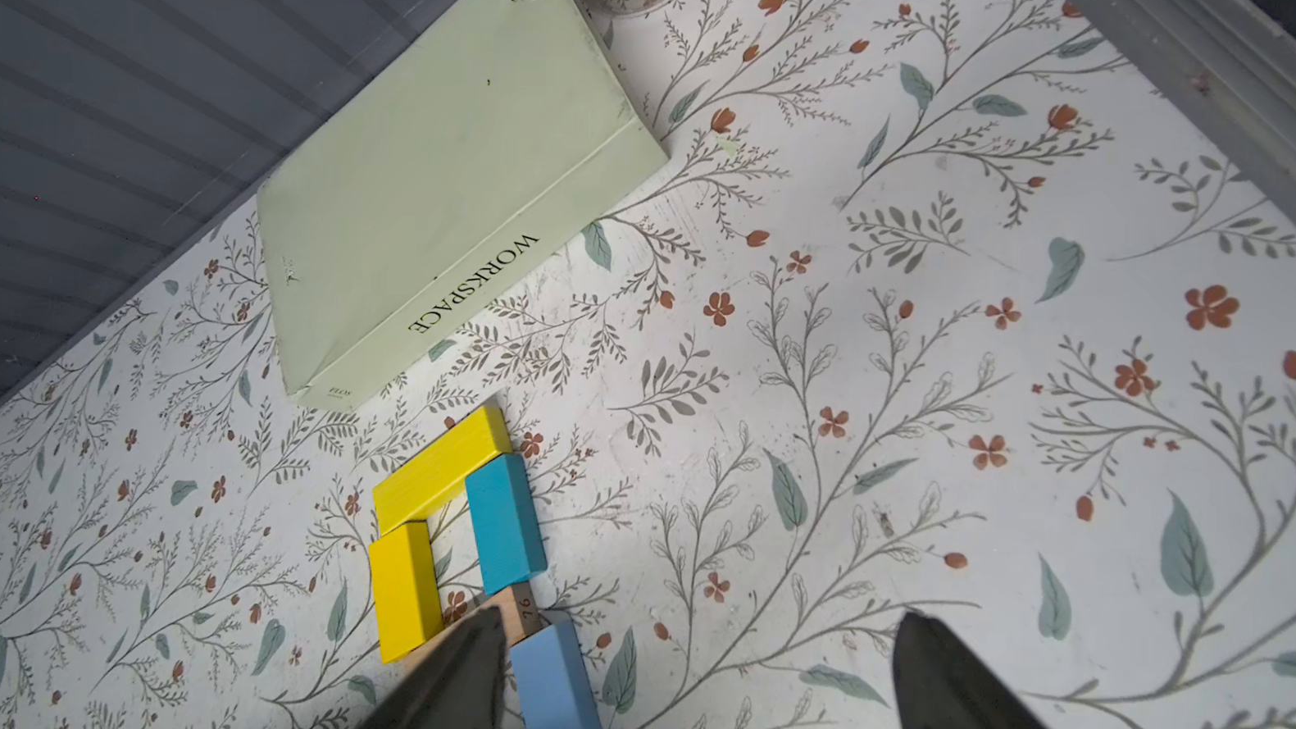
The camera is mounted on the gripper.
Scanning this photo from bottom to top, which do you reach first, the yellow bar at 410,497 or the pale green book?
the yellow bar

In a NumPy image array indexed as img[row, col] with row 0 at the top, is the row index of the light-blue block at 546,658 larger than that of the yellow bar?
yes

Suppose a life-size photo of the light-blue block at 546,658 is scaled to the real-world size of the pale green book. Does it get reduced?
no

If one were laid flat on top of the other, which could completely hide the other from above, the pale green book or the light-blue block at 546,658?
the pale green book

